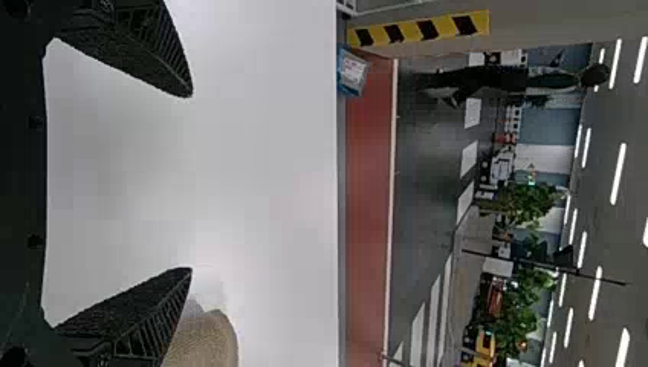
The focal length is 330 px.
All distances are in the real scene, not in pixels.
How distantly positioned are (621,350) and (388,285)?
4.84 m

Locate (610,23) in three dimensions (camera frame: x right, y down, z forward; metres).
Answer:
(1.359, -0.752, 1.558)

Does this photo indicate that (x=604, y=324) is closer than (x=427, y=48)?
No

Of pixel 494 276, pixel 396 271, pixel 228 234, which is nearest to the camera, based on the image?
pixel 228 234

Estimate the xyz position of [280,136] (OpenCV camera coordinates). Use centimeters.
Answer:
(-4.6, -4.8, 35.2)

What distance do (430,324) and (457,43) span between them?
472.5 centimetres

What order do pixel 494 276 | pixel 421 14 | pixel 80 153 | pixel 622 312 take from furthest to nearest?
pixel 494 276, pixel 622 312, pixel 421 14, pixel 80 153

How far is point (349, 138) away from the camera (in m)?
2.24

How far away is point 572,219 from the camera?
10.72 metres

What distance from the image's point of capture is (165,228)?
25.8 cm

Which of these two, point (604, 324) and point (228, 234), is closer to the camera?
point (228, 234)

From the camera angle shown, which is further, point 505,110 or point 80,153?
point 505,110

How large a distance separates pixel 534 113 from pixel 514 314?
7.72 m

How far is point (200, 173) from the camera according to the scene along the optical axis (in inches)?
10.92

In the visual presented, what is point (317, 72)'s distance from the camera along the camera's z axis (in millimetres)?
388

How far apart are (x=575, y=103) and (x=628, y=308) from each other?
964.4 centimetres

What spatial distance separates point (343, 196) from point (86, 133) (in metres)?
2.07

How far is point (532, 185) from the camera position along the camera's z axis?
859.7 centimetres

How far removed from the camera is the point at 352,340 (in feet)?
8.78

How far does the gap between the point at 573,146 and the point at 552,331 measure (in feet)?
22.16

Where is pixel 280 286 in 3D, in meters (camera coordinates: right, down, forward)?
(-0.051, 0.122, 0.386)

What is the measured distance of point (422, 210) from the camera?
419.4 cm

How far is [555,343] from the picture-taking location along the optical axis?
1054.3cm
